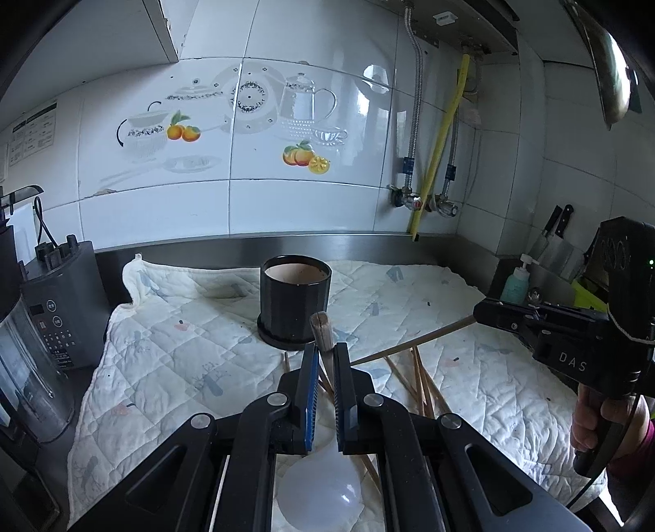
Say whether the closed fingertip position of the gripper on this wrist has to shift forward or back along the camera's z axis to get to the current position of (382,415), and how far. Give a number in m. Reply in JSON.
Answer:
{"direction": "back", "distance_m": 0.061}

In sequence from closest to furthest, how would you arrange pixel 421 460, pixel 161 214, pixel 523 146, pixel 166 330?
pixel 421 460 → pixel 166 330 → pixel 161 214 → pixel 523 146

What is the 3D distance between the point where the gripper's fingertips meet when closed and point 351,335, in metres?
0.282

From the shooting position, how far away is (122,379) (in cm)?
23.5

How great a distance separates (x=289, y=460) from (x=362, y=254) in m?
0.451

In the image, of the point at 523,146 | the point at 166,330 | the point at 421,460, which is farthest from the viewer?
the point at 523,146

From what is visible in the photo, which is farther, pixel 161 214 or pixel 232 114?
pixel 161 214

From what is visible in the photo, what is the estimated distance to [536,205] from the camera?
1.933 ft

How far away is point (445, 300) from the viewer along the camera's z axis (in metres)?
0.533

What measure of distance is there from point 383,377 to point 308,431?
0.917ft

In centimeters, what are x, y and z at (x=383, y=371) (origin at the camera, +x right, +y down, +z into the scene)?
(7.8, 12.3, 33.5)

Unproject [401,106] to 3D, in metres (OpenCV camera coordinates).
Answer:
(0.168, -0.409, 0.455)

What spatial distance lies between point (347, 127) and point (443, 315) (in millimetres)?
436

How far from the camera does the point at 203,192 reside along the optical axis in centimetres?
39.6

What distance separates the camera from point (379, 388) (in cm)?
30.7

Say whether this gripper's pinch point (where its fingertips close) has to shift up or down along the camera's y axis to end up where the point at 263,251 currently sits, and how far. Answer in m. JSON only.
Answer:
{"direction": "up", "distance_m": 0.097}

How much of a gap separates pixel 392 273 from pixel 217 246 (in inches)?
15.35

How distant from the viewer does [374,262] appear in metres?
0.591

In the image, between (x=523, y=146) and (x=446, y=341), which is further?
(x=523, y=146)

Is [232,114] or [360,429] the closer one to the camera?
[360,429]

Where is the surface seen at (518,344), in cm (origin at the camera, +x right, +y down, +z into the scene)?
(40.6, 12.8, 41.2)

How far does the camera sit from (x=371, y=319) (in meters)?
0.450

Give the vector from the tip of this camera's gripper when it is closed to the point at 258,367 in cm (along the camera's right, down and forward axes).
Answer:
(-9.3, 7.6, 18.6)

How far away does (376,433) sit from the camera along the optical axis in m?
0.066

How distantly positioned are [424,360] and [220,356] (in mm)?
304

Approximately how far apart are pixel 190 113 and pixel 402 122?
0.447 m

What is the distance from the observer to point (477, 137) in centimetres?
55.5
